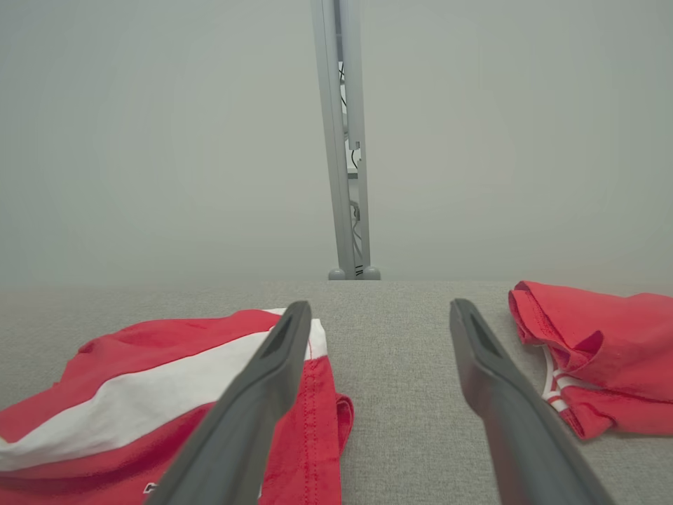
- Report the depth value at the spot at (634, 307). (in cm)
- It's about 25.6 cm away.
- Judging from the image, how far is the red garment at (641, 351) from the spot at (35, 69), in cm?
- That's roughly 102.4 cm.
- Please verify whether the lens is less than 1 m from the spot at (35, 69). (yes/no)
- yes
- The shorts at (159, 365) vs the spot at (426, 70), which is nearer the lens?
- The shorts at (159, 365) is in front.
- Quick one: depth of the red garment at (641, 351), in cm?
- Somewhere near 19.5 cm.
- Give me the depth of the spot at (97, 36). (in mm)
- 687 mm from the camera.
